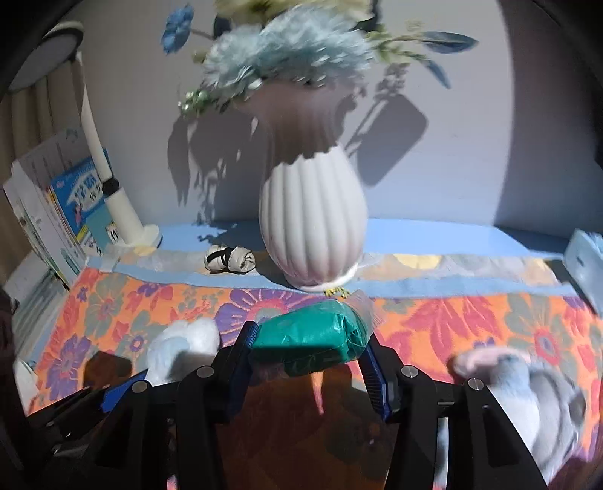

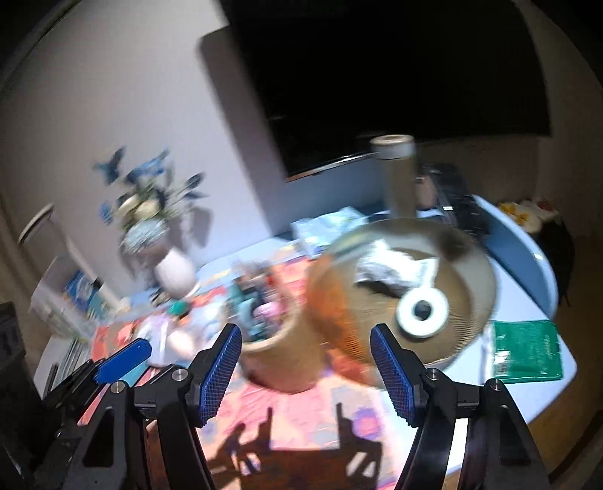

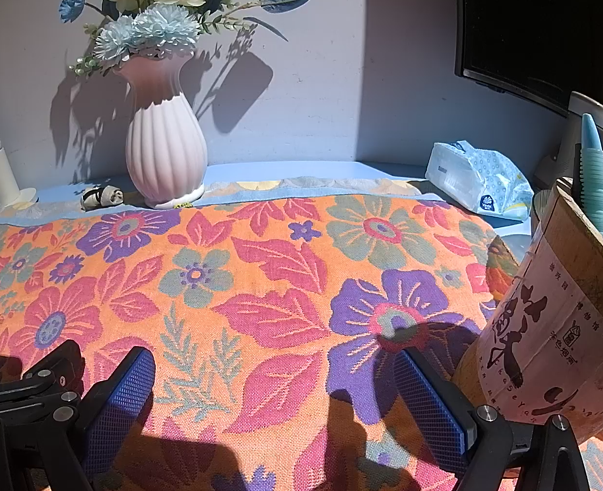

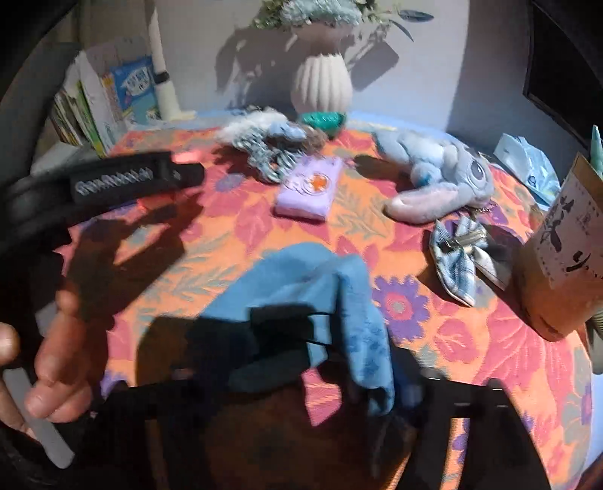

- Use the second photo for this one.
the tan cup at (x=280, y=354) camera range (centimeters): 22.0
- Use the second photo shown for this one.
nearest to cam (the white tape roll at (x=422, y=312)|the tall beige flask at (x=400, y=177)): white tape roll
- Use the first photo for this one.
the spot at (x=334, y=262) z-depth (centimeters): 17.8
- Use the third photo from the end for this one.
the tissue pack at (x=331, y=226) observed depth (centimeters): 45.0
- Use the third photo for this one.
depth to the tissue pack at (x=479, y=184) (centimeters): 27.6
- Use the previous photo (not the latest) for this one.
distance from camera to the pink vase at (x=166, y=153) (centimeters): 26.6
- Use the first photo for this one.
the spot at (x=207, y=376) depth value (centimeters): 7.4
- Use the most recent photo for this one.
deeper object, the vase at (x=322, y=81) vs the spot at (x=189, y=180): vase at (x=322, y=81)
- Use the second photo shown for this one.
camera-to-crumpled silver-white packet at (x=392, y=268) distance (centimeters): 32.9
